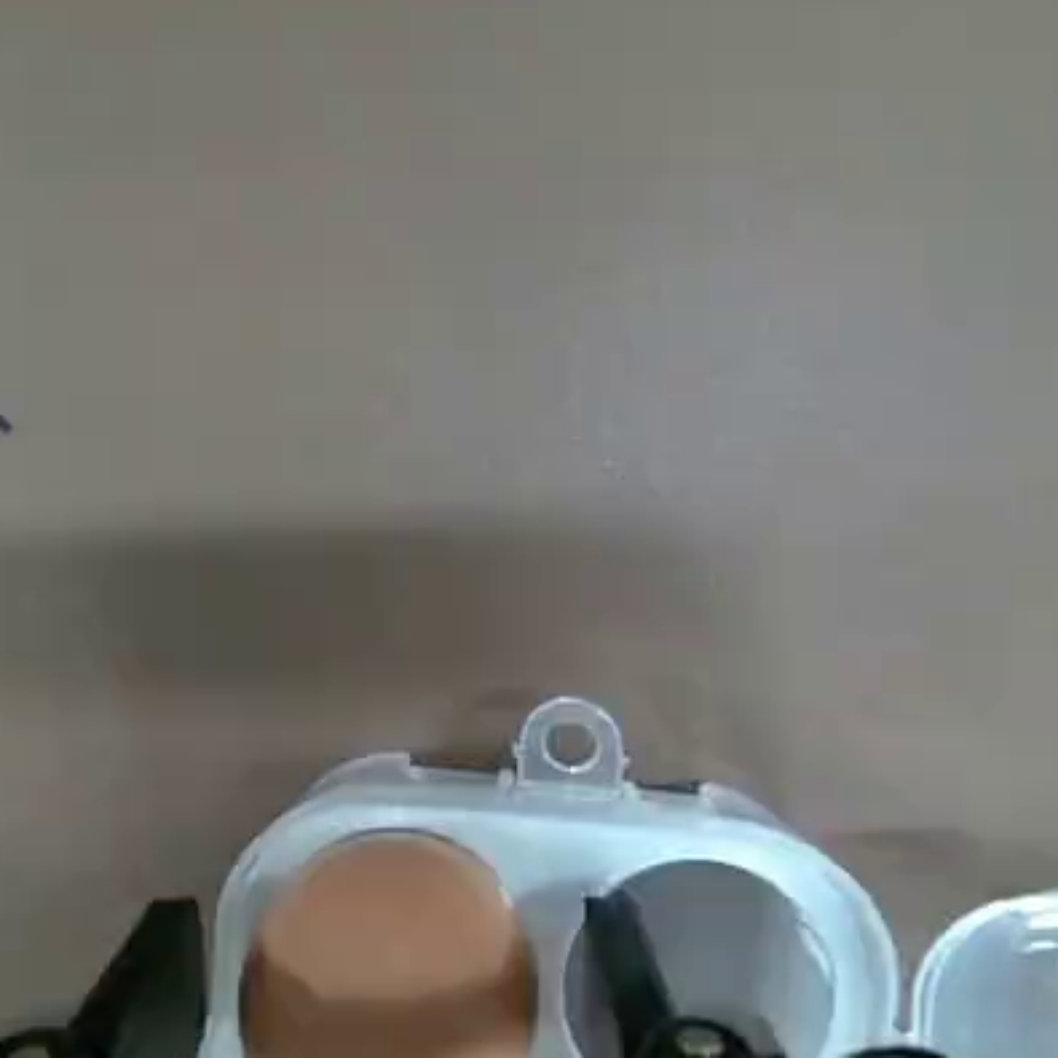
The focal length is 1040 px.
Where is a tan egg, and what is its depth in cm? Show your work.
Position in the image: (389, 973)
Endpoints: (242, 1004), (534, 1004)
Size in the image = 534 - 242 = 292 px
Real size: about 4.0 cm
Depth = focal length * real size / size in the image = 1040 * 4.0 / 292 = 14.2 cm
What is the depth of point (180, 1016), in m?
0.136
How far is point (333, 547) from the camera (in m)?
0.186
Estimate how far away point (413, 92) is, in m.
0.181
